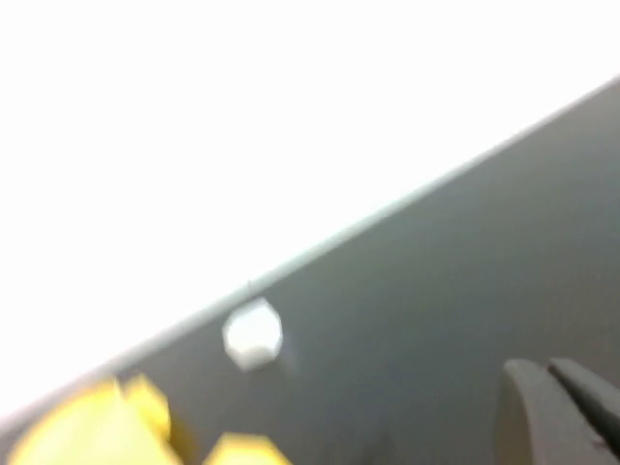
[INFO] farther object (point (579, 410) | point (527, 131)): Point (527, 131).
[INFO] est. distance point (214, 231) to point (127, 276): 9.9 cm.
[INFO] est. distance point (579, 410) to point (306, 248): 45.8 cm.
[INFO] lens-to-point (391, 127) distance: 51.6 cm.
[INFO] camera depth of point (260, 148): 51.6 cm.
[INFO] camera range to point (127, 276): 56.9 cm.
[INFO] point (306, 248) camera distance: 55.0 cm.
